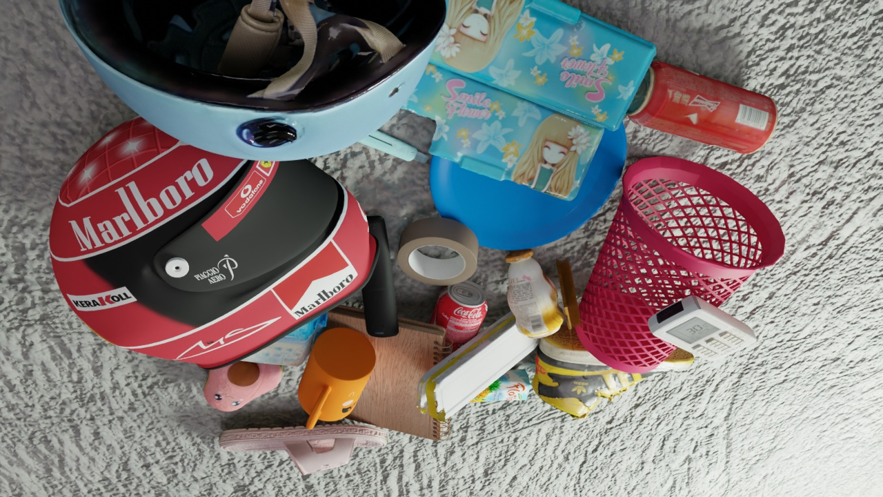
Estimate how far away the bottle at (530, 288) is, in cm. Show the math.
Opposite edges: (520, 250), (542, 337)
Actual span across the line of sight ≈ 11.3 cm
Apparent span = sqrt((542 - 520)^2 + (337 - 250)^2) = 90 px
Focal length ≈ 630 px
Distance from the camera = focal length * actual span / apparent span = 630 * 11.3 / 90 = 79.1 cm
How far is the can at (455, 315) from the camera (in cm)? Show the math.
Opposite edges: (431, 322), (481, 286)
Actual span across the line of sight ≈ 7.9 cm
Apparent span = sqrt((481 - 431)^2 + (322 - 286)^2) = 62 px
Distance from the camera = focal length * actual span / apparent span = 630 * 7.9 / 62 = 80.3 cm
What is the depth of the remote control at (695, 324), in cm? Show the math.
Opposite edges: (647, 322), (756, 338)
Actual span across the line of sight ≈ 12.0 cm
Apparent span = sqrt((756 - 647)^2 + (338 - 322)^2) = 110 px
Distance from the camera = focal length * actual span / apparent span = 630 * 12.0 / 110 = 68.7 cm
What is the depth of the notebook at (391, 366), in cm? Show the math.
Opposite edges: (401, 317), (401, 432)
Actual span across the line of sight ≈ 15.3 cm
Apparent span = 432 - 317 = 115 px
Distance from the camera = focal length * actual span / apparent span = 630 * 15.3 / 115 = 83.8 cm
